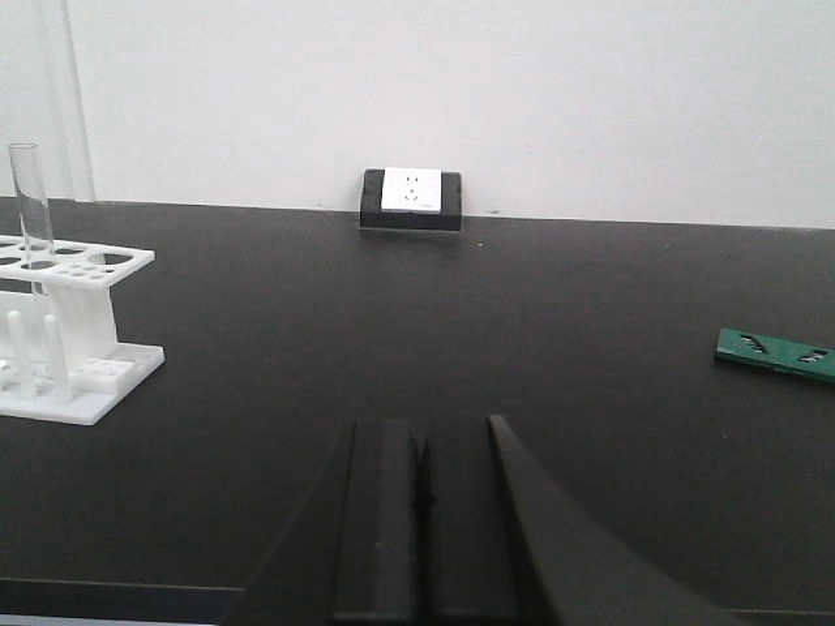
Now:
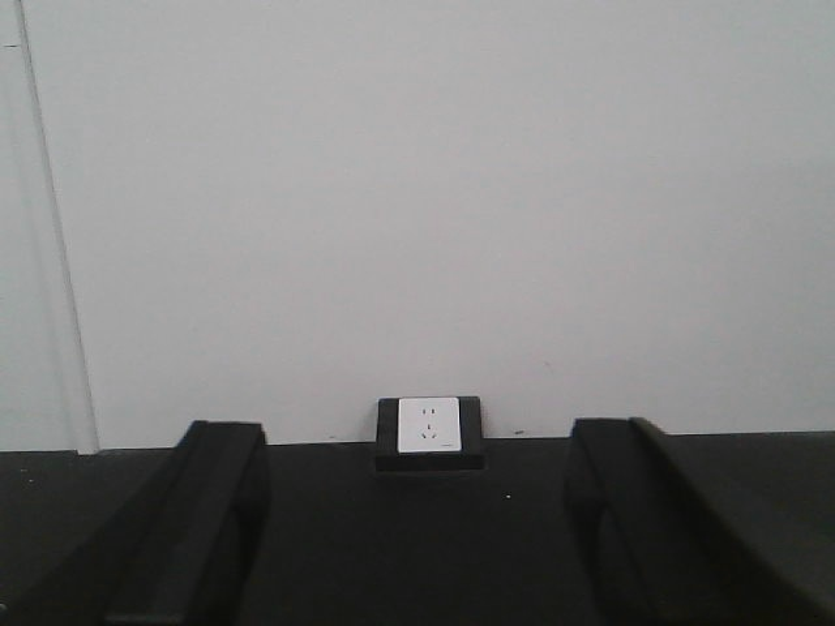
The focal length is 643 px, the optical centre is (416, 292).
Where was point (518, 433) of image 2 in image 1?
[494, 213]
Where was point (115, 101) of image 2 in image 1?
out of view
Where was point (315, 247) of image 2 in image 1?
[312, 3]
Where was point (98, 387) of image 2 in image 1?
[95, 136]
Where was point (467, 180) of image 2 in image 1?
out of view
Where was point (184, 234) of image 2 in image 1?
out of view
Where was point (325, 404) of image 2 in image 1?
[314, 171]
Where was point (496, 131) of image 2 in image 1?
out of view
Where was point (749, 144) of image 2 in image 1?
out of view
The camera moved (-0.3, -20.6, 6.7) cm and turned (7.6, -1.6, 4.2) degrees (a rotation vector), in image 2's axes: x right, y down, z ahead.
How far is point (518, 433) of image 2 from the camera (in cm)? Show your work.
In image 1: (494, 213)
Lens distortion: small
Corrected for the turn = (494, 213) rotated by (-7.6, 1.6, -4.2) degrees = (509, 292)
Shift in y = 292 - 433 = -141 px
Pixels from centre = 292 - 292 = 0 px
Depth = (focal length * move down - pixels from centre * move ahead) / shift = (643 * (-20.6) - 0 * 6.7) / (-141) = (-13245.8 - 0) / (-141) = -13245.8 / (-141) = 93.9 cm
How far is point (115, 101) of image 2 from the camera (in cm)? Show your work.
In image 1: out of view, so can't triangulate
Estimated depth: about 84.4 cm
